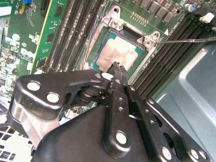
<question>the depth at the thin locking lever @ column 188, row 40, in mm?</question>
<answer>119</answer>
<question>From this vantage point, how far off is the socket @ column 114, row 23, in mm?</question>
<answer>149</answer>
<question>How far off is the cpu @ column 118, row 50 from whoever took this picture, in mm?</question>
<answer>164</answer>
<question>the spot at column 85, row 90 vs the spot at column 118, row 130, which is further away</question>
<answer>spot at column 85, row 90</answer>
